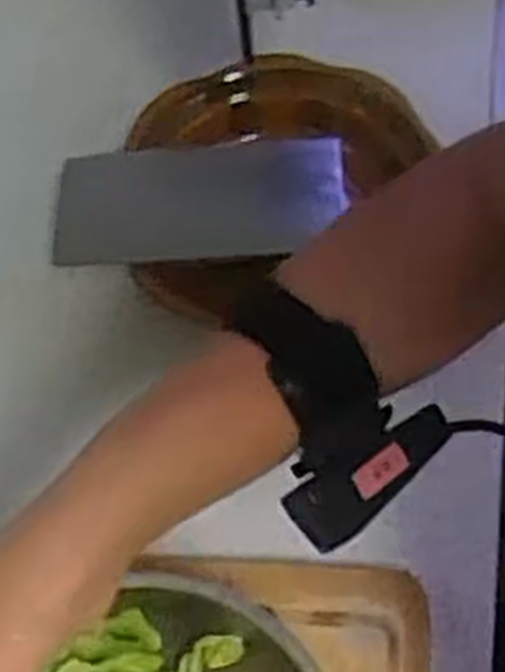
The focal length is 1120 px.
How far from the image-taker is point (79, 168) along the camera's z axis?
2.480 feet

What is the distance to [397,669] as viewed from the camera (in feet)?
2.06

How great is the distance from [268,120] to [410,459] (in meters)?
0.41

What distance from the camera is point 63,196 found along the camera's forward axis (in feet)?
2.45

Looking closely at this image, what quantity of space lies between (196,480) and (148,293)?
0.33 m

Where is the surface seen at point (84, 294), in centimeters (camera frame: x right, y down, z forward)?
(-11.1, -2.8, 74.9)

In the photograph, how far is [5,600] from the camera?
383 millimetres

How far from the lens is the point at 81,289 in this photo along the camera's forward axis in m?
0.75

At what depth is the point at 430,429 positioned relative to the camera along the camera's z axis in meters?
0.45

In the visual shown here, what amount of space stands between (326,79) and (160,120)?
12.1 cm

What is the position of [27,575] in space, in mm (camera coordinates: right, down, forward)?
(-76, 81, 384)

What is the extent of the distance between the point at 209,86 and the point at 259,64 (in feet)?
0.13

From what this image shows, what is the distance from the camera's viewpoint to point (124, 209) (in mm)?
752

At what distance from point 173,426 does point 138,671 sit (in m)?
0.23

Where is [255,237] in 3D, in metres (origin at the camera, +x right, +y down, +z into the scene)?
(0.003, -0.067, 0.757)

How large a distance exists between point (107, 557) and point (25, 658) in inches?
1.63

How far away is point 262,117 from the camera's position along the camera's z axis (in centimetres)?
79.4

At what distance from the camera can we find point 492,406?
747mm
